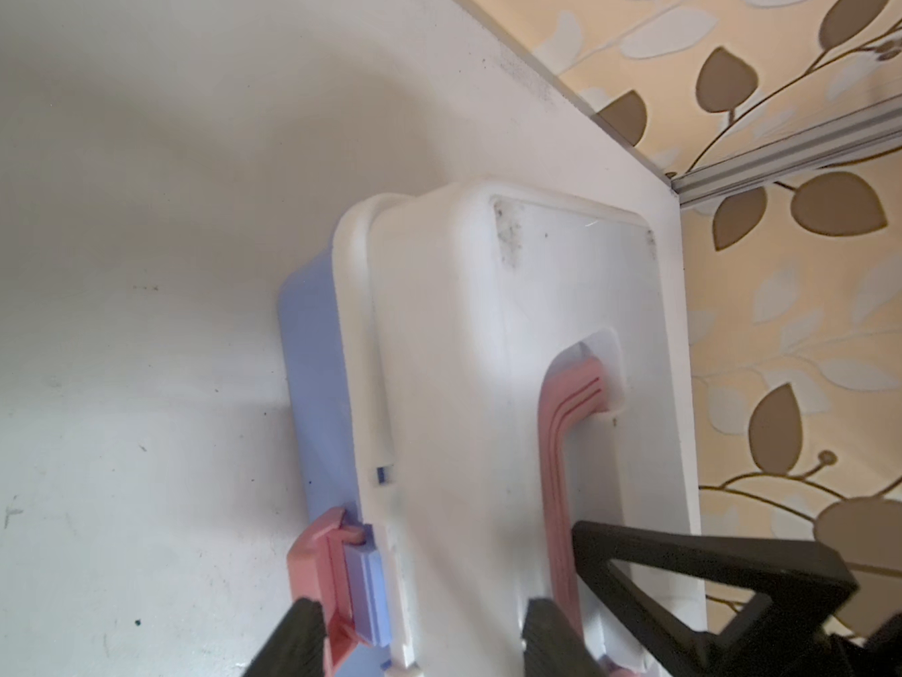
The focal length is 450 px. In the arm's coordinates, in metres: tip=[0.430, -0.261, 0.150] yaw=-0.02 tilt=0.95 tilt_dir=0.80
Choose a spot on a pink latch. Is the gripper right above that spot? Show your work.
Pink latch: at (317, 556)
Spot straight below the gripper: (203, 545)
Offset right in the picture ≈ 0.028 m
Offset up in the picture ≈ -0.002 m
Picture right, in the arm's axes = (cos(yaw), sin(yaw)) = (cos(-0.02), sin(-0.02)) = (1.000, -0.020)
Picture up, in the arm's axes = (-sin(yaw), cos(yaw)) = (0.020, 1.000)
Move = offset right × picture right + offset up × picture up = 0.028 × (1.000, -0.020) + (-0.002) × (0.020, 1.000) = (0.028, -0.003) m
New position = tip + move = (0.430, -0.261) + (0.028, -0.003) = (0.458, -0.264) m
Distance to move = √(0.028² + (-0.003)²) = 0.028 m
Lined up (within 0.02 m)? 0.028 ≥ 0.02, so no
